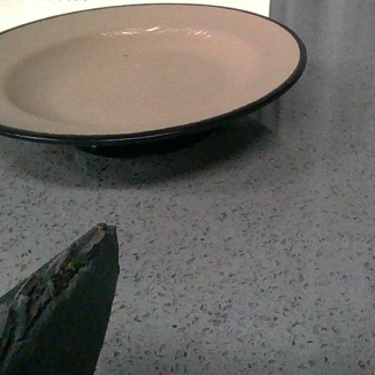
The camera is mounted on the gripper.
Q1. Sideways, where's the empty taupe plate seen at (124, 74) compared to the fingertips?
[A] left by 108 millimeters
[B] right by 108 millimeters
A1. [A] left by 108 millimeters

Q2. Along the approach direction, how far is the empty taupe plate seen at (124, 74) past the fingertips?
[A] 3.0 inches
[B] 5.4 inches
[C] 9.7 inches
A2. [C] 9.7 inches

